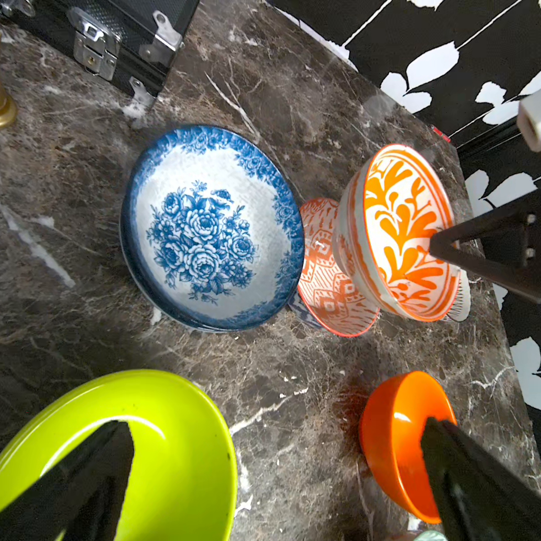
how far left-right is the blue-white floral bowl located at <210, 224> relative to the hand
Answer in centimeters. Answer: Looks like 4.9 cm to the left.
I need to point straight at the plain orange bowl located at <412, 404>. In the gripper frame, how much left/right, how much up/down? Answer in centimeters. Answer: It's 13.9 cm to the right and 17.4 cm down.
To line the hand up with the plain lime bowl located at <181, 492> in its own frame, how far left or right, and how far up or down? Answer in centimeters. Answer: To line the gripper up with the plain lime bowl located at <181, 492> in its own frame, it should move 5.7 cm to the left and 10.8 cm down.
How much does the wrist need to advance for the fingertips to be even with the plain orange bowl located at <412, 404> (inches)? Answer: 6.0 in along the approach axis.
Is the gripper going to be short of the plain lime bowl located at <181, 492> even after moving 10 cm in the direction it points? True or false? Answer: false
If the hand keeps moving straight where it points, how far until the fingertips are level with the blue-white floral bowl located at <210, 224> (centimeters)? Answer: 15.2 cm ahead.
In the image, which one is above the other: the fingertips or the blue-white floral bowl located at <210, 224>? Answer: In the image, the blue-white floral bowl located at <210, 224> is above the fingertips.
